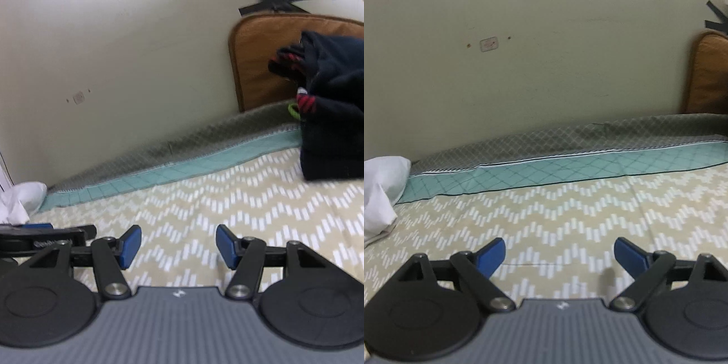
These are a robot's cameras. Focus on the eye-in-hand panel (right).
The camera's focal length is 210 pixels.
From the look of it, the bed seen at (585, 207) is 21.5 cm from the camera.
Comparing pixel (565, 259) and pixel (694, 170), the smaller distance from the camera belongs to pixel (565, 259).
The depth at pixel (624, 137) is 32.9 cm.
Depth-wise, of pixel (638, 187) and pixel (471, 341), the nearer is pixel (471, 341).
From the viewpoint of this photo, pixel (602, 227) is 18.7 cm away.
The distance between the camera and pixel (496, 234) comes out to 20.4 cm.
